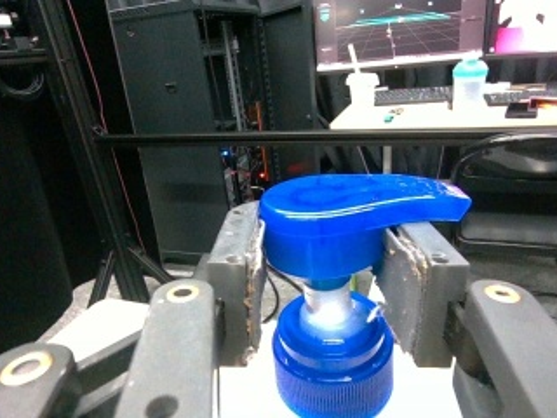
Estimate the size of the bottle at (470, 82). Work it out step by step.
True span ≈ 14.4 cm
Endpoints: (470, 54), (470, 108)
Apparent span = 108 − 54 = 54 px
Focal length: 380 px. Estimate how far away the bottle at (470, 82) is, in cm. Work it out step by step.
Distance = focal length × true span / apparent span = 380 × 14.4 / 54 = 101.3 cm
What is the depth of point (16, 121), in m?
1.215
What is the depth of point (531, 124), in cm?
94.3
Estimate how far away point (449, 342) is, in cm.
7.4
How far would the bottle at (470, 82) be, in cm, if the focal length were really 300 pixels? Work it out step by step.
Distance = focal length × true span / apparent span = 300 × 14.4 / 54 = 80.0 cm
